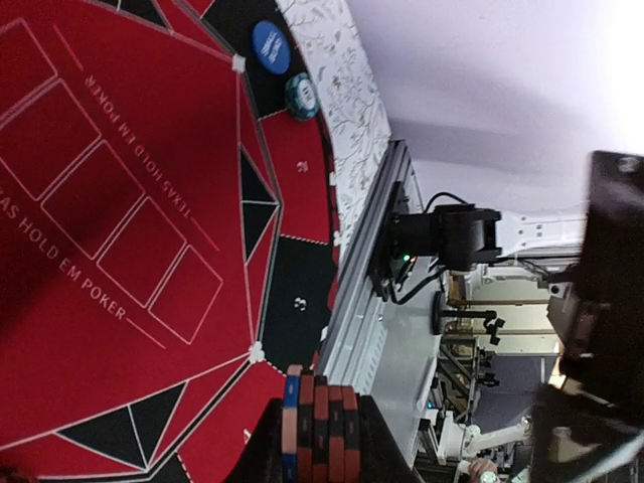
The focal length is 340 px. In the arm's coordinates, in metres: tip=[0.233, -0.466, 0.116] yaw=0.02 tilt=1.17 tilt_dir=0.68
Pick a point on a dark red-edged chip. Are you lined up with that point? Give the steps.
Dark red-edged chip: pixel (349, 399)
Going straight down, the gripper lands at: (131, 359)
Gap right in the image ≈ -0.014 m, after correcting for the viewing angle (in raw pixels, the point is right of the landing spot)
Gap up in the image ≈ 0.010 m, after correcting for the viewing angle (in raw pixels, the point is below the landing spot)
Image right, in the arm's axes = (cos(yaw), sin(yaw)) = (cos(0.02), sin(0.02)) = (1.000, 0.020)
Image up, in the arm's axes = (-sin(yaw), cos(yaw)) = (-0.020, 1.000)
Move = gap right * image right + gap up * image up = -0.014 * (1.000, 0.020) + 0.010 * (-0.020, 1.000) = (-0.014, 0.010) m
Goal = tip + move = (0.233, -0.466) + (-0.014, 0.010) = (0.219, -0.456) m
Length of the move = sqrt((-0.014)^2 + 0.010^2) = 0.017 m
Lined up (within 0.02 m)? 0.017 < 0.02, so yes
